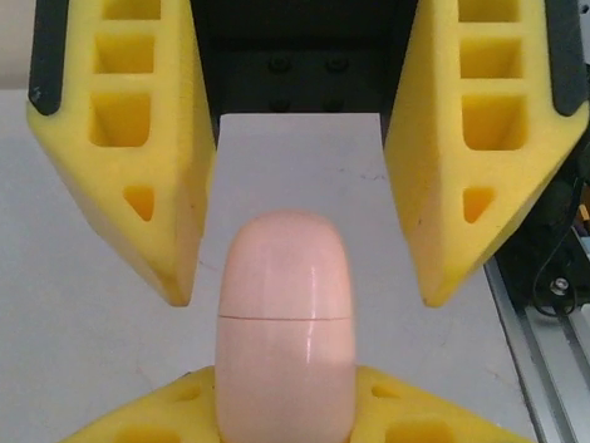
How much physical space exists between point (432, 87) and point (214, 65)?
0.223ft

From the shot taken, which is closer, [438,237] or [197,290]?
[438,237]

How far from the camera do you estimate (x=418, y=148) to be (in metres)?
0.094

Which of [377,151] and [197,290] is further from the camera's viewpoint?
[377,151]

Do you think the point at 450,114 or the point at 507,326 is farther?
the point at 507,326

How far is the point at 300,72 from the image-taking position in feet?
0.446

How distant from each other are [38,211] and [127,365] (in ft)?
0.697

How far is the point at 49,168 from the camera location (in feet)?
1.719

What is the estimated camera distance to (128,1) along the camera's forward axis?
0.090m

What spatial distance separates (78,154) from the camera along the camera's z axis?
7.9 centimetres

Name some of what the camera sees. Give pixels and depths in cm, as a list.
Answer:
- pink charging case (286, 293): 6.5 cm

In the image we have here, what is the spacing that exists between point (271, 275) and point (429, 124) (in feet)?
0.136

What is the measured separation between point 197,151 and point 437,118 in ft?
0.147

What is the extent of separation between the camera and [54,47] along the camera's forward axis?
83mm

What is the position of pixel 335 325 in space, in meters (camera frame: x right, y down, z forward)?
(0.005, 0.014, 0.066)

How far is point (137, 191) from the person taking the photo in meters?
0.079

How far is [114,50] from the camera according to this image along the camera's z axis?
86 mm

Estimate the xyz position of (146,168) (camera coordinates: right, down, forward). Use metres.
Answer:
(-0.024, -0.009, 0.079)
